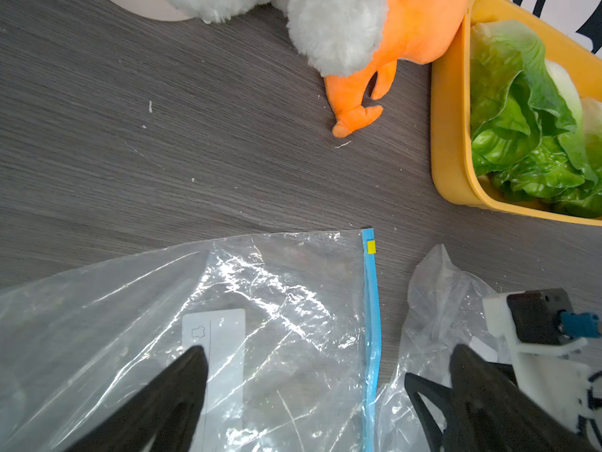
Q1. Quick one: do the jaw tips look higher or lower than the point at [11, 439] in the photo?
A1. Higher

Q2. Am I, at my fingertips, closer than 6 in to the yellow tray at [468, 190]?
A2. No

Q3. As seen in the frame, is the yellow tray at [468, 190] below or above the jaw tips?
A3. Above

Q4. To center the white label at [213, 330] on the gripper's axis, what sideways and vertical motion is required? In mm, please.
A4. Left: 98 mm / down: 96 mm

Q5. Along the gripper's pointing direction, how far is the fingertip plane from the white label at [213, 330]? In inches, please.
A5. 3.7 in

